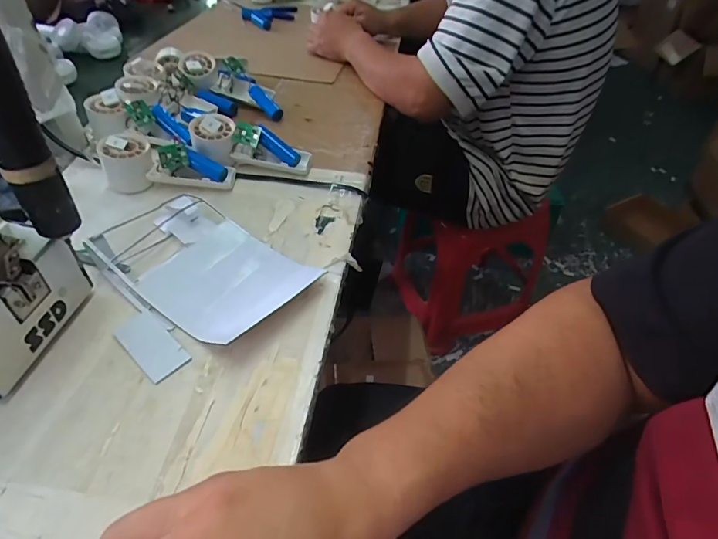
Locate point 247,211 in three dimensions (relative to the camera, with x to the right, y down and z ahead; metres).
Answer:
(-0.135, -0.070, 0.533)

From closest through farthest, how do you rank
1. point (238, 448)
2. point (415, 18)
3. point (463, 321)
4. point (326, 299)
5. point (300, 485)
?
point (300, 485)
point (238, 448)
point (326, 299)
point (415, 18)
point (463, 321)

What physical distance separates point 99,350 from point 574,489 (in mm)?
397

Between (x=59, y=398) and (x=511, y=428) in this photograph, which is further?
(x=59, y=398)

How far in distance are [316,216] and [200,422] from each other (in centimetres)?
27.0

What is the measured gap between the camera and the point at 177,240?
1.589 feet

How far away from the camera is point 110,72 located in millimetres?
885

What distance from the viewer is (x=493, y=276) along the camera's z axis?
1472 mm

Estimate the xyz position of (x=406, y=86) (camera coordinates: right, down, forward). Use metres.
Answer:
(0.077, -0.294, 0.709)

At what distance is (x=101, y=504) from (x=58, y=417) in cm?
8.7

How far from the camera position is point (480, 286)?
144.0cm

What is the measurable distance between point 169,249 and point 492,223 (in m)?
0.680

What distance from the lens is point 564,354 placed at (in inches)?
11.41

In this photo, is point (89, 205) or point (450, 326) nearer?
point (89, 205)

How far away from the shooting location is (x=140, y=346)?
1.289ft

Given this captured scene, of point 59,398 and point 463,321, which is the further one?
point 463,321

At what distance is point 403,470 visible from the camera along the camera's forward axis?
235 millimetres

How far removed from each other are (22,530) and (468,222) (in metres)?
0.835

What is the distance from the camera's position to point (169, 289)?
0.436m

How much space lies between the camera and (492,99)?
2.428 ft

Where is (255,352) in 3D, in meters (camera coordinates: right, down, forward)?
(-0.093, 0.074, 0.395)

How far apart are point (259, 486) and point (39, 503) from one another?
0.204m

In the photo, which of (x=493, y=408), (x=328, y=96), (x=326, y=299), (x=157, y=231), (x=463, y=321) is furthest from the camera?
(x=463, y=321)
